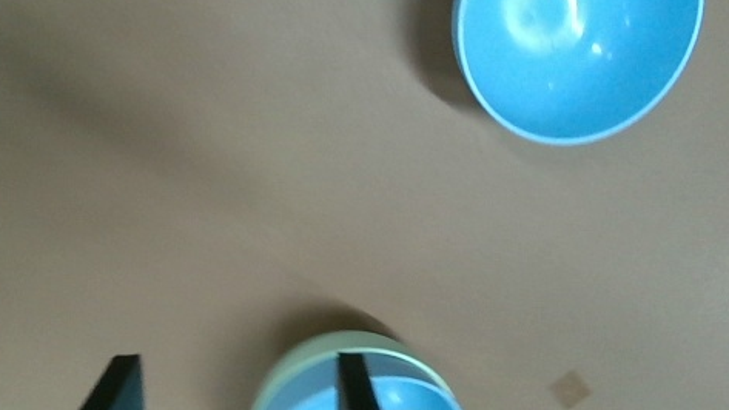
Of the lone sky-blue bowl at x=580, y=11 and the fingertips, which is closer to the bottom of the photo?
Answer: the fingertips
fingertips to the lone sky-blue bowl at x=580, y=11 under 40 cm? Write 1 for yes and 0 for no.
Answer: 1
